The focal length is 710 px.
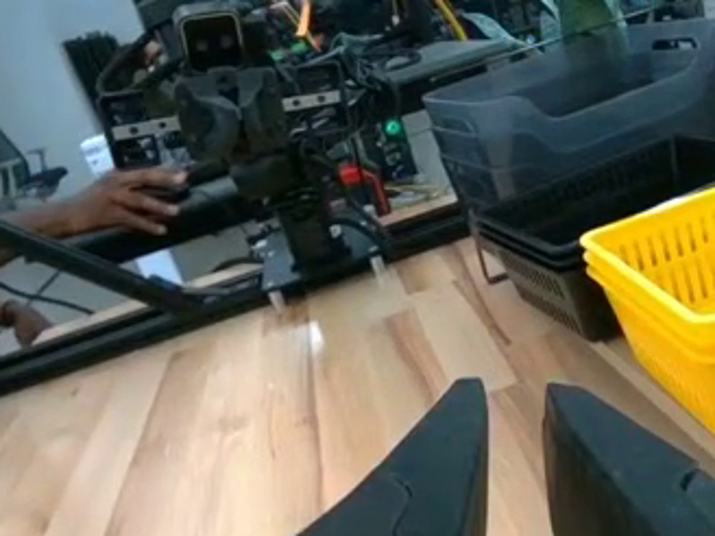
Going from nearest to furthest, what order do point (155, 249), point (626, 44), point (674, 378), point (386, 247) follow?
point (674, 378) → point (626, 44) → point (386, 247) → point (155, 249)

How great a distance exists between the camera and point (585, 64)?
0.575 m

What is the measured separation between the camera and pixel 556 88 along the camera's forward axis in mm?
577

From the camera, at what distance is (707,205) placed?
1.145 ft

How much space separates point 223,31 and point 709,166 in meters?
0.376

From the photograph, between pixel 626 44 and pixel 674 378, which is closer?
pixel 674 378

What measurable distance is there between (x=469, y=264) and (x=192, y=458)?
30.9cm

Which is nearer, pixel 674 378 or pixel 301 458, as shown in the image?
pixel 674 378

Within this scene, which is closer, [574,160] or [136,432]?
[574,160]

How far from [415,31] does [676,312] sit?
1.253m

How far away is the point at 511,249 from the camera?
0.396 meters

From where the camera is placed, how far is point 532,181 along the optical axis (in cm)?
46.0

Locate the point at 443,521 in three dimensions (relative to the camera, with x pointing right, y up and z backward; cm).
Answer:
(0.8, -2.3, -6.3)

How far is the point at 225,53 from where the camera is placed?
0.579 meters

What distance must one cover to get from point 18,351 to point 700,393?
704 mm

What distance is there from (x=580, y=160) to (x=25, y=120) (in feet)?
14.920

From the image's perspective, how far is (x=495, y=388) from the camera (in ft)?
1.491

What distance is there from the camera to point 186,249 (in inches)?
42.05

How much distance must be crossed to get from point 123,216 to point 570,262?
76.4 centimetres

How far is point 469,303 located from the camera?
59.4 cm

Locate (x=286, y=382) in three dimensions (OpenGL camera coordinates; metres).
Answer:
(-0.054, -0.091, -0.572)

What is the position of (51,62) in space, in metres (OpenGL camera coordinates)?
(-1.757, 1.200, -4.414)

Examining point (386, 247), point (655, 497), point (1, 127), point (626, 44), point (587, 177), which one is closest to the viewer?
point (655, 497)
